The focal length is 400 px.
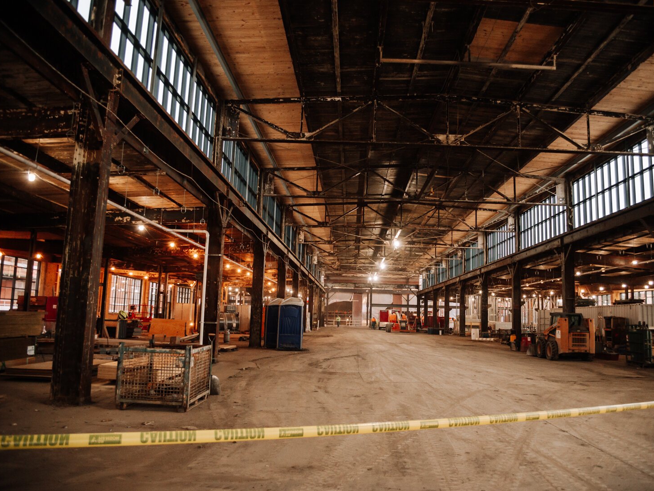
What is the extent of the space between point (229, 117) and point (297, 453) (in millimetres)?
12401

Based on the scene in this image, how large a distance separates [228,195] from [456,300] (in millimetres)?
44494

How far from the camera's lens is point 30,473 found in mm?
4130

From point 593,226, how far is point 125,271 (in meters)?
34.1

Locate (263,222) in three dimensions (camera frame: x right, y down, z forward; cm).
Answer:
(-315, -116, 1988)

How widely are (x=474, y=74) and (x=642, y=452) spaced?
11.7 meters

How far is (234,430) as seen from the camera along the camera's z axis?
321 cm

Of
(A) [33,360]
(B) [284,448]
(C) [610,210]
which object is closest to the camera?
(B) [284,448]

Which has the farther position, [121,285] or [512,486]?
[121,285]

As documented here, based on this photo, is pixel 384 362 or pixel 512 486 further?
pixel 384 362

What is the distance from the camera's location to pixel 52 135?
8.52 meters

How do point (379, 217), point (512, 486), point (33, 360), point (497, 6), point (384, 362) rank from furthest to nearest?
point (379, 217) → point (384, 362) → point (33, 360) → point (497, 6) → point (512, 486)

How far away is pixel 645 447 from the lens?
5.46m

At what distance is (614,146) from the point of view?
18321mm

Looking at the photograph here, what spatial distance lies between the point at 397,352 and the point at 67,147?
1546 centimetres

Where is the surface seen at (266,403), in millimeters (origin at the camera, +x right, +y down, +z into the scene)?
(-1136, 2995, 7586)

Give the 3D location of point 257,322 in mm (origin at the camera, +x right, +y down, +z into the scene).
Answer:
(-3511, 3895, 20260)

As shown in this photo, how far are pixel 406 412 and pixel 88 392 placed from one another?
556cm

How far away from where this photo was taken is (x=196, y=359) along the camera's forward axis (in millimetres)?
7376

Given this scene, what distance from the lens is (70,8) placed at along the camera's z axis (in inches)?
243

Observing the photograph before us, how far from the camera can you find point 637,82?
13.5 m

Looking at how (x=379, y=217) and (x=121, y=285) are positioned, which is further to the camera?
(x=121, y=285)

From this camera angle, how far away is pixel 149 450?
4965 mm
